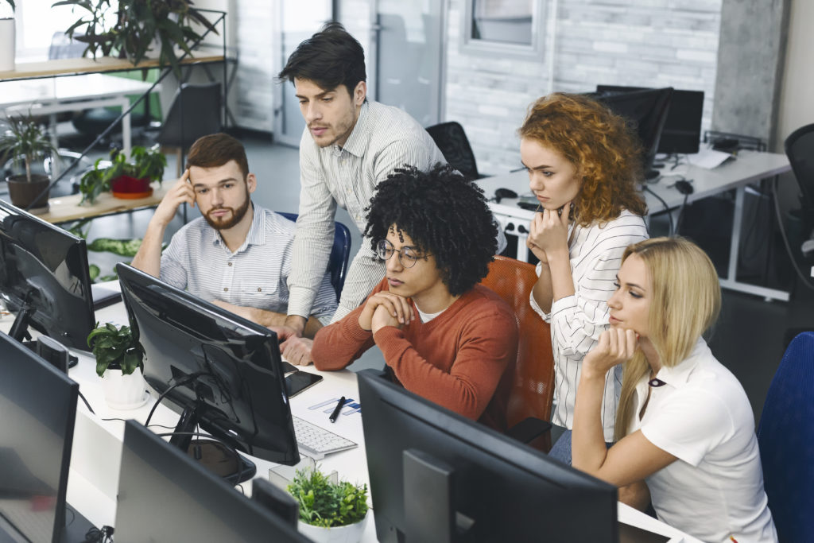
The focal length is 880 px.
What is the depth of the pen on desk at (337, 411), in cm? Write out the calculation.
Opposite edges: (345, 397), (330, 422)
Physical size ≈ 6.8 cm
Apparent size = √((345 − 330)² + (422 − 397)²) = 29 px
Distance = focal length × physical size ÷ apparent size = 880 × 6.8 ÷ 29 = 206.3 cm
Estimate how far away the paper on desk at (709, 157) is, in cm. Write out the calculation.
Opposite edges: (686, 159), (733, 155)
Physical size ≈ 25.1 cm
Apparent size = √((733 − 686)² + (159 − 155)²) = 47 px
Distance = focal length × physical size ÷ apparent size = 880 × 25.1 ÷ 47 = 470.0 cm
